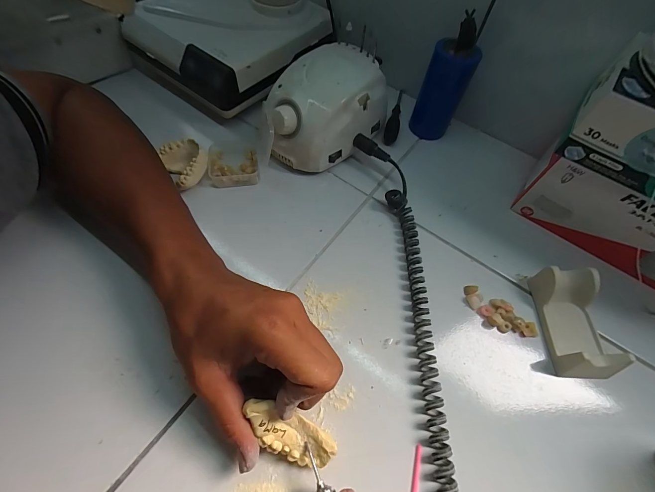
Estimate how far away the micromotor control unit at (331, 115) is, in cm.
34.8
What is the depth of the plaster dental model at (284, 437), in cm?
21.0
